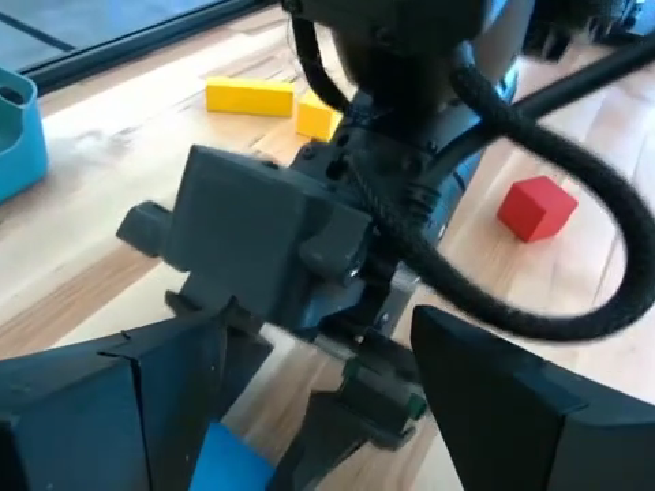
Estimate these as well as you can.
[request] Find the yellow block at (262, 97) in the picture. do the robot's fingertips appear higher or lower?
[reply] lower
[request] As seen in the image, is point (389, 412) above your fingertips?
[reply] no
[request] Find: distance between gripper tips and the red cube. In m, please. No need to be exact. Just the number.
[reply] 0.24
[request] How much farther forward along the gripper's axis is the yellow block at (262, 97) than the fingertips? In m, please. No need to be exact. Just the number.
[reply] 0.30
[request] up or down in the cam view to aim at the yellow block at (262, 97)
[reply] up
